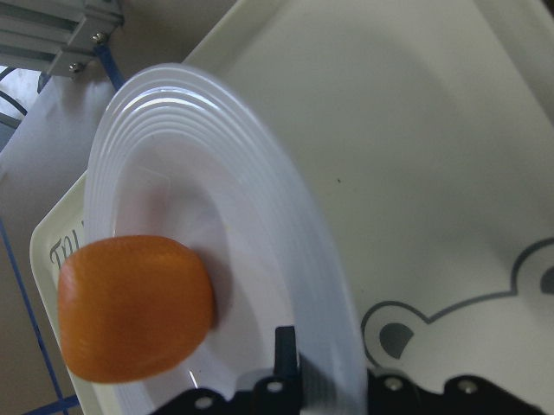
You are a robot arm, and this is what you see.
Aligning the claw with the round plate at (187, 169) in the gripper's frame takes 58 mm left and 72 mm up.
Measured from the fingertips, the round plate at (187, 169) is 105 mm away.
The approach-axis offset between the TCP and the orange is 29 mm.
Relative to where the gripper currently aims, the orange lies 79 mm left and 13 mm up.
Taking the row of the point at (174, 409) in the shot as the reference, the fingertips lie above it.
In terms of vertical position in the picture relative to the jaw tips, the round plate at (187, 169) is further up.
